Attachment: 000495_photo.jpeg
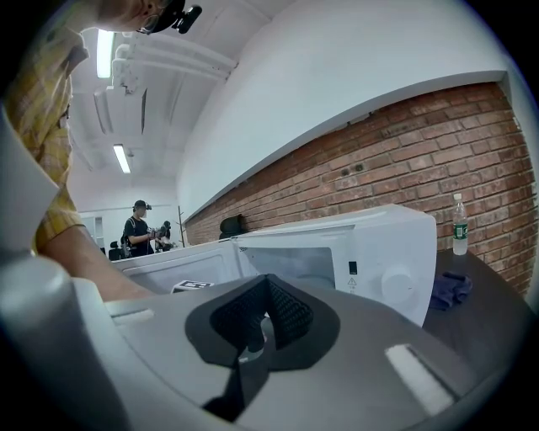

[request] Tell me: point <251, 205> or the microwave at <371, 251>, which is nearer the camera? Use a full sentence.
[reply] Looking at point <251, 205> and the microwave at <371, 251>, the camera sits closer to the microwave at <371, 251>.
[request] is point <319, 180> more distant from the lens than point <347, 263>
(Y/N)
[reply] Y
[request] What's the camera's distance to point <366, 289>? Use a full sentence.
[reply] From the viewpoint of this photo, point <366, 289> is 13.6 centimeters away.
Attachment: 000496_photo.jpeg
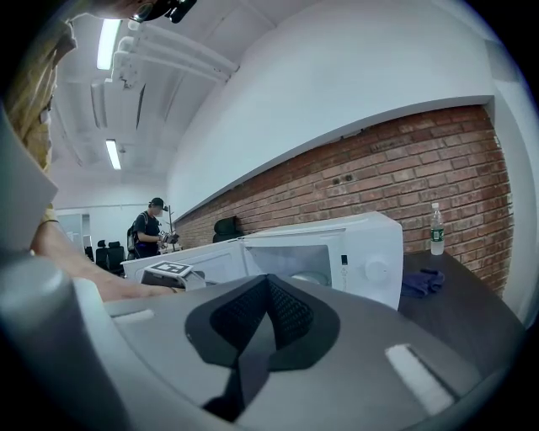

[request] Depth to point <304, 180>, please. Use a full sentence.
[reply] From the lens, point <304, 180> is about 78.6 centimeters away.
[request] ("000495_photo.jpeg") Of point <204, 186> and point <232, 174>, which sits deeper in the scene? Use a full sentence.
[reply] Checking point <204, 186> against point <232, 174>, the farther from the camera turns out to be point <204, 186>.
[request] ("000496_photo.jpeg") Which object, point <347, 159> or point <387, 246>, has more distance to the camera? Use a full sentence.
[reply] Of point <347, 159> and point <387, 246>, the one with the larger depth is point <347, 159>.
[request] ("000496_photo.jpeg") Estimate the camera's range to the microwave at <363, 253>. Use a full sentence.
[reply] From the look of it, the microwave at <363, 253> is 19.3 centimeters from the camera.
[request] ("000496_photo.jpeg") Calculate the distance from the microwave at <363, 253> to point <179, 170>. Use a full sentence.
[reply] The Euclidean distance from the microwave at <363, 253> to point <179, 170> measures 311.8 centimeters.
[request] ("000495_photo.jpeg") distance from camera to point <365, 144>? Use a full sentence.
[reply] Seen from the camera, point <365, 144> lies at a depth of 47.9 centimeters.
